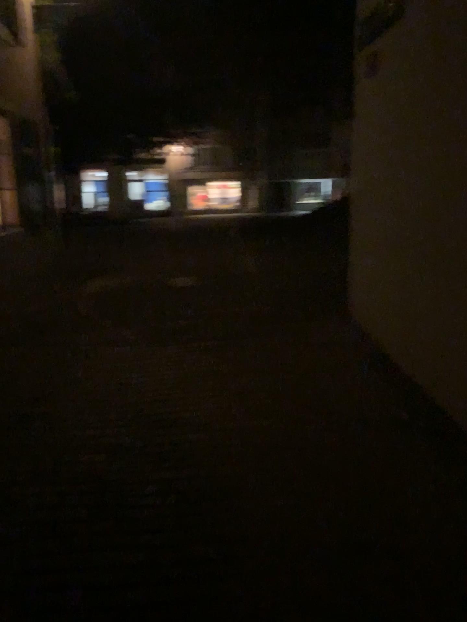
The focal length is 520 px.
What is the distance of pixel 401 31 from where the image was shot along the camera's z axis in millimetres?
3109

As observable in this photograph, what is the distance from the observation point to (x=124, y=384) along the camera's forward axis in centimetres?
383

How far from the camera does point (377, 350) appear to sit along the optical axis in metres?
4.14

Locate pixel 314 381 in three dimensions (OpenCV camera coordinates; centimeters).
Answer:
(58, 55, 372)

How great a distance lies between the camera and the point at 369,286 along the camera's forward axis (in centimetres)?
395

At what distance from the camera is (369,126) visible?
3.81 meters

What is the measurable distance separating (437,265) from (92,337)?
3.19 m

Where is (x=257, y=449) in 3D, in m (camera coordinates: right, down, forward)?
(0.14, 0.80, 2.86)

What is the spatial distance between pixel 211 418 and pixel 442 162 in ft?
6.45

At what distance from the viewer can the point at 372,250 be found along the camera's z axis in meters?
3.86

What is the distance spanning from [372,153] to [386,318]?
48.5 inches

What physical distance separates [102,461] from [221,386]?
1.14m

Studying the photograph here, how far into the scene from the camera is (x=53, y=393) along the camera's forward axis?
12.0 ft

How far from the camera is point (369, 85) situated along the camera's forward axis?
373cm

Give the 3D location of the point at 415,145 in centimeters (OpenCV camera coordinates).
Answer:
(104, -90, 295)

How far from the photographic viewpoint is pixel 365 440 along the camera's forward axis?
289 cm
